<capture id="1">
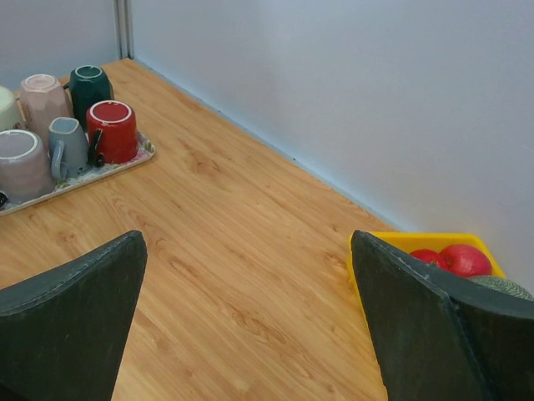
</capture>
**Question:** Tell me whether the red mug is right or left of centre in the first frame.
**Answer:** left

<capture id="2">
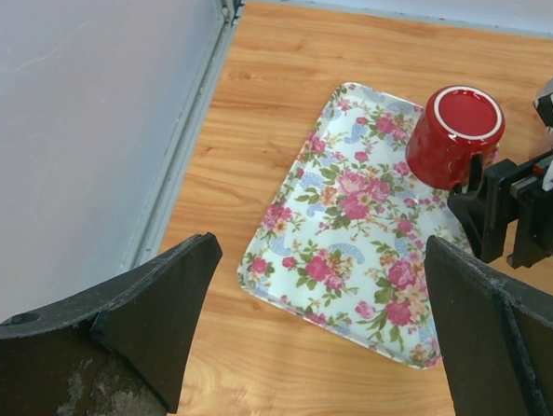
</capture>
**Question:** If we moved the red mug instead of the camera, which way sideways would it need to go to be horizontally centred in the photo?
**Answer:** left

